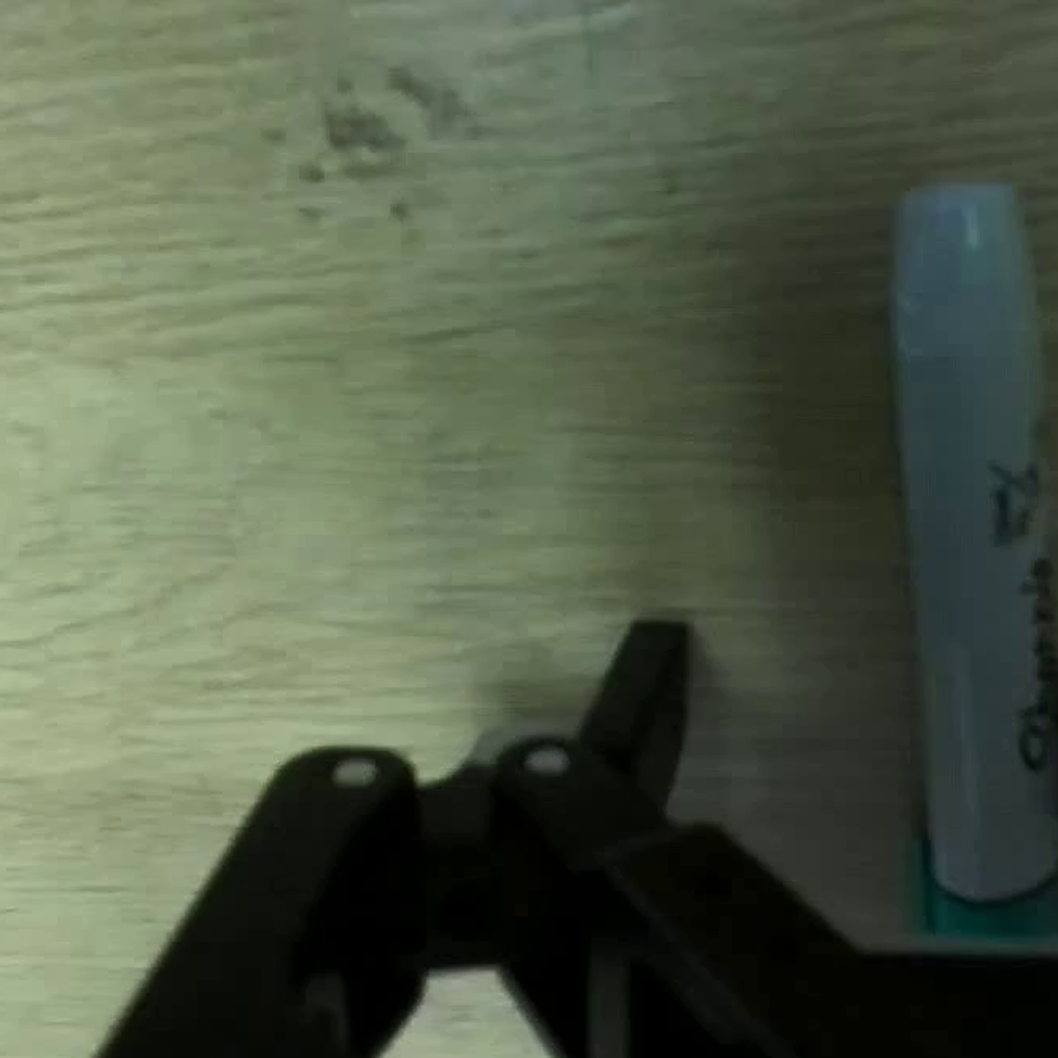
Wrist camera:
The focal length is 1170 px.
### Give me the longest visible dimension of the marker. Report lengths in centimeters.
approximately 9 centimeters

### Camera distance of the marker in centimeters?
approximately 12 centimeters

